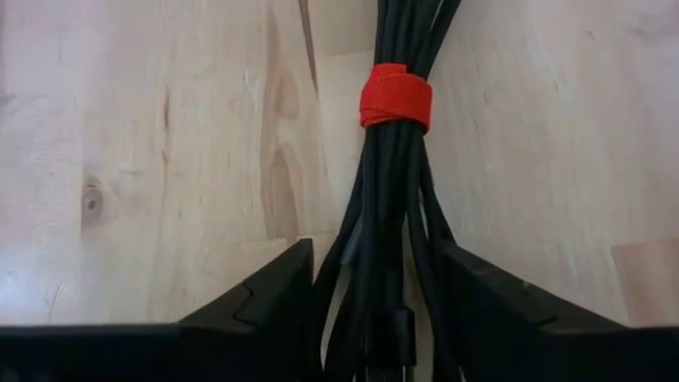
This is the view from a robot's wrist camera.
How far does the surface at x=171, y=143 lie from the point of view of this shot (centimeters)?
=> 13.4
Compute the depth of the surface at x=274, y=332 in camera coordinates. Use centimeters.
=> 6.3
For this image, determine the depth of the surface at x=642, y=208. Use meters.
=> 0.123
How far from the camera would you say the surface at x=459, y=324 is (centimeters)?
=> 8.6
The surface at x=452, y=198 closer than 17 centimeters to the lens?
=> yes
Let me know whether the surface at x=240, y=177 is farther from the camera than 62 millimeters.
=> yes
